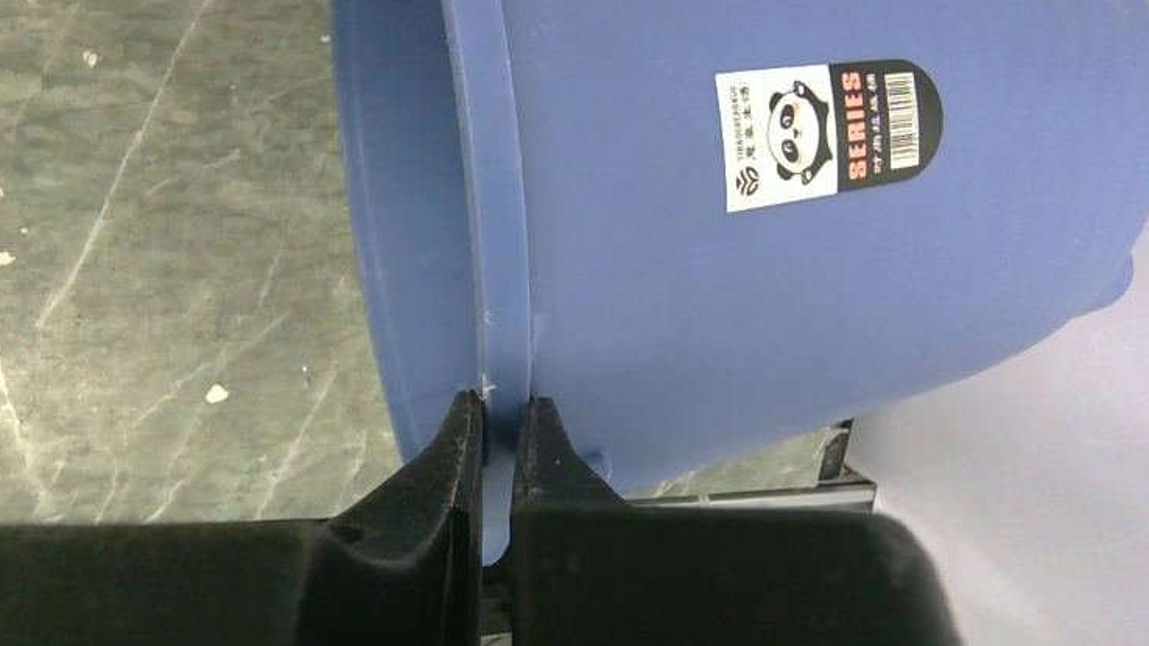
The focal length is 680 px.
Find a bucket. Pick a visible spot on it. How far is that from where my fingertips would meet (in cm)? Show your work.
Where the fingertips would meet: at (512, 412), depth ~ 14.9 cm
Bucket: at (748, 186), depth ~ 14.2 cm
Forward = object depth - fingertip depth = 14.2 - 14.9 = -0.7 cm
Right of the fingertips ~ 5.0 cm
Down from the fingertips ~ -4.8 cm
Distance = sqrt(forward**2 + right**2 + down**2) = sqrt((-0.7)**2 + 5.0**2 + (-4.8)**2) = 7.0 cm
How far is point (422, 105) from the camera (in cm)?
25.5
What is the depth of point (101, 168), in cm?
29.7
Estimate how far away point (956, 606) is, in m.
0.486
